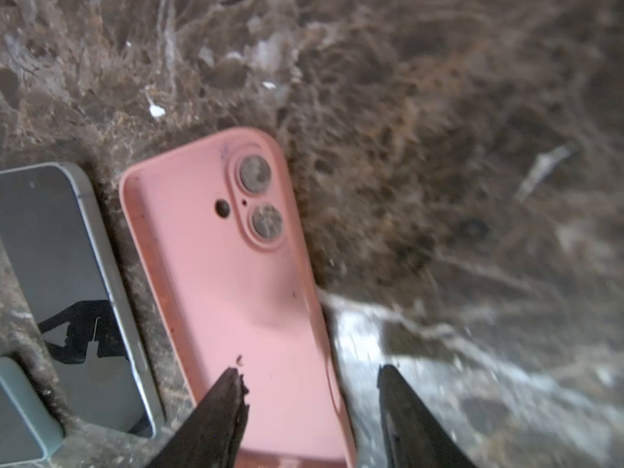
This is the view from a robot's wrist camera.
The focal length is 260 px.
(1) how much further does the gripper need to advance to be level with the phone at pixel [41, 203]
Answer in centimeters.
Solution: That'd be 5.4cm.
(2) Self-check: in my camera frame, up or down to aim at the phone at pixel [41, 203]?
Solution: In the picture, up.
(3) how much do we shift the wrist sideways to center the fingers on the phone at pixel [41, 203]
Answer in centimeters.
Solution: It's 12.3cm to the left.
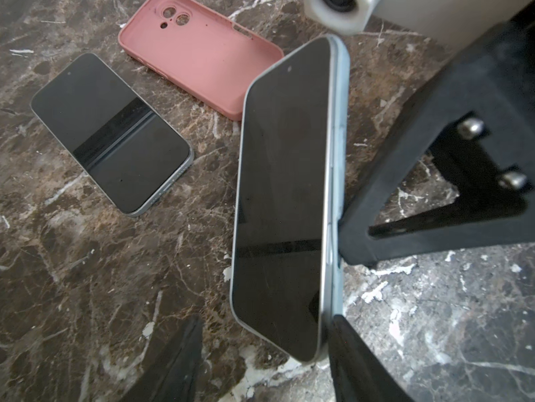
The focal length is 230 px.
(4) how much further does the gripper need to advance to be level with the phone case at pixel [205, 53]
Answer in centimeters.
Solution: That'd be 18.1cm.
(5) Self-check: in my camera frame, up or down to aim at the phone case at pixel [205, 53]?
Solution: In the picture, up.
(6) how much do we shift the wrist sideways to center the fingers on the phone case at pixel [205, 53]
Answer in centimeters.
Solution: It's 5.1cm to the left.
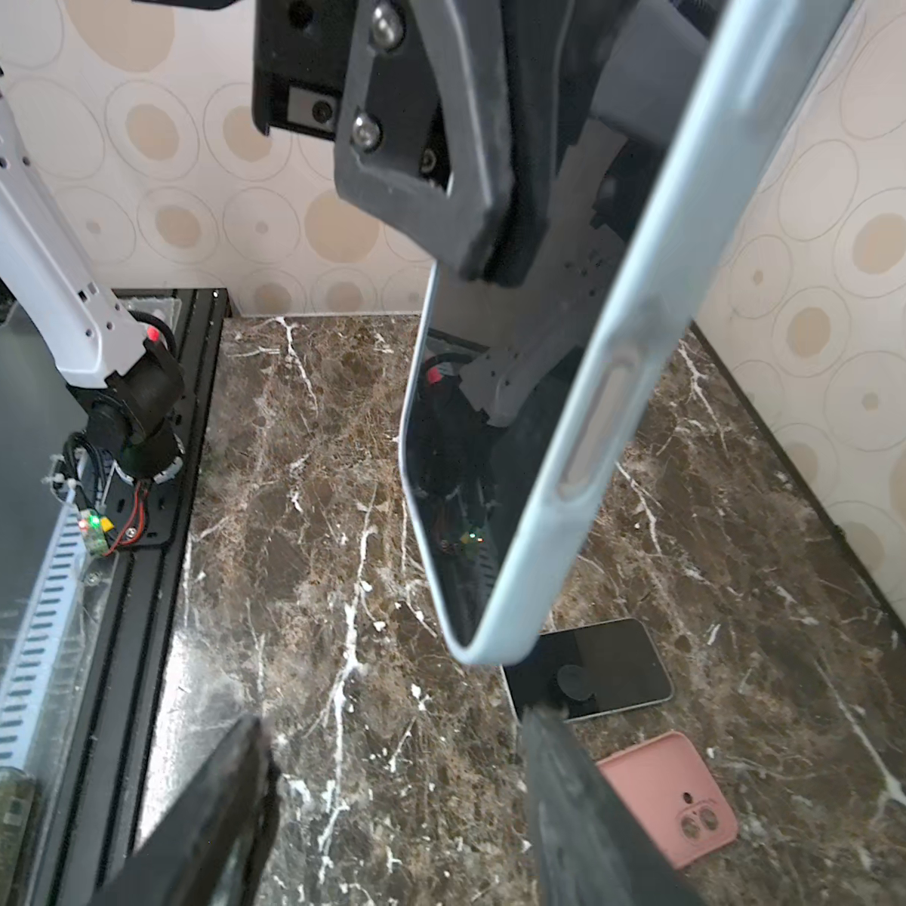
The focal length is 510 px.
(7) how much further does the gripper need to advance to be level with the pink phone case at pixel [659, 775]
Answer in centimeters.
Solution: That'd be 19.2cm.
(8) Self-check: in my camera frame, up or down to aim at the pink phone case?
Solution: In the picture, down.
(9) how much do we shift the wrist sideways to center the fingers on the pink phone case
Answer in centimeters.
Solution: It's 21.8cm to the right.
